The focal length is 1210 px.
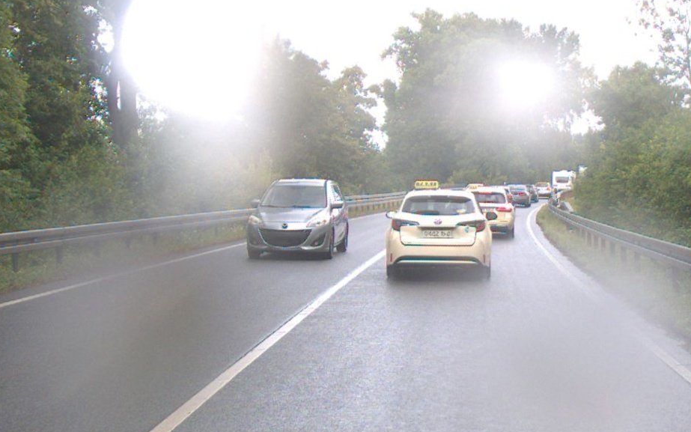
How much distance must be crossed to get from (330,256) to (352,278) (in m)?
6.22

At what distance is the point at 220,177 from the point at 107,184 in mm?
7042

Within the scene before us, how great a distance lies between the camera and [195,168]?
37.6 meters

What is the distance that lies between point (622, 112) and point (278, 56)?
17.4 metres

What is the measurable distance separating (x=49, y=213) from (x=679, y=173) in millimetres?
13567

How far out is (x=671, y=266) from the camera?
60.8ft

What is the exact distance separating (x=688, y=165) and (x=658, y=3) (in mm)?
26049

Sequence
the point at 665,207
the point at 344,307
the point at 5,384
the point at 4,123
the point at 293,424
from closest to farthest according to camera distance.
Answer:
the point at 293,424
the point at 5,384
the point at 344,307
the point at 665,207
the point at 4,123

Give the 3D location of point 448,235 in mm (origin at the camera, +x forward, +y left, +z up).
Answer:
(19288, -1638, -292)

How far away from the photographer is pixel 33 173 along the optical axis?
2960 cm

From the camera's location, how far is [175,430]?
7.90 meters

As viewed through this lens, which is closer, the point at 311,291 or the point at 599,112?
the point at 311,291

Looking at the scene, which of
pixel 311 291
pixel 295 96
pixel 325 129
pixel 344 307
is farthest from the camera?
pixel 325 129

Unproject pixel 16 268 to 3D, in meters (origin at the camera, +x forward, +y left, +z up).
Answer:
(19.21, 5.04, -0.76)

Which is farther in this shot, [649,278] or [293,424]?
[649,278]

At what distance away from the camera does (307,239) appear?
2555 centimetres

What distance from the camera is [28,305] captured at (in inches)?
618

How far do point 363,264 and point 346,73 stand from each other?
49.3m

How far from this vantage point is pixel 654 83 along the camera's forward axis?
160 feet

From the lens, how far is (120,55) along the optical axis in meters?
57.7

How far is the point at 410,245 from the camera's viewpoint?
19246mm

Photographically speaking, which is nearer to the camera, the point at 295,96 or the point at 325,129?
the point at 295,96

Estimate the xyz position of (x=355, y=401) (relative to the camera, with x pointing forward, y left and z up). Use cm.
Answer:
(887, -8, -128)
